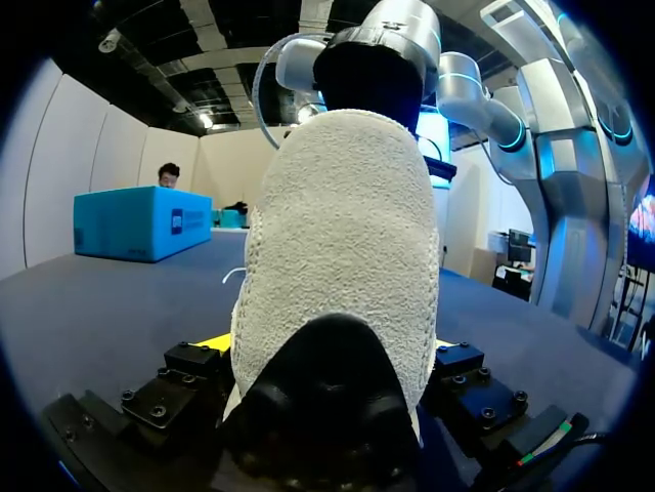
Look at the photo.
From where this photo was taken, how far away is point <202, 155>?
Answer: Around 229 cm.
From where this photo was taken, how far away is point <206, 161>?
Answer: Around 229 cm.
From where this photo was taken, how far away is point <225, 90>?
Answer: Around 309 cm.
From where this photo was taken, how far away is point <225, 146>?
Answer: Around 226 cm.
From where this photo was taken, how far away is point <354, 221>?
Answer: Around 6 cm.
From where this photo was taken, how far away is point <191, 150>?
Answer: Around 222 cm.
In this photo, does point <319, 119> lie less than 12 cm from the point the shot was taken from?
Answer: yes
How much is the distance from point <191, 150> to point <225, 146>?
Answer: It's about 52 cm.
